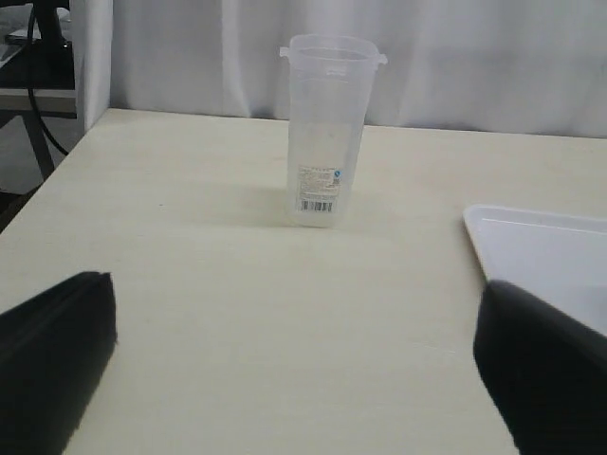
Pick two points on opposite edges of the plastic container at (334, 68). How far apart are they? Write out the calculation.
True size ≈ 17.7 cm
Opposite edges: (333, 37), (333, 225)
Size in the image = 225 - 37 = 188 px
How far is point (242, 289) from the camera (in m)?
0.383
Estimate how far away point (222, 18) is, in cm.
59.7
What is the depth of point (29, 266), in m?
0.386
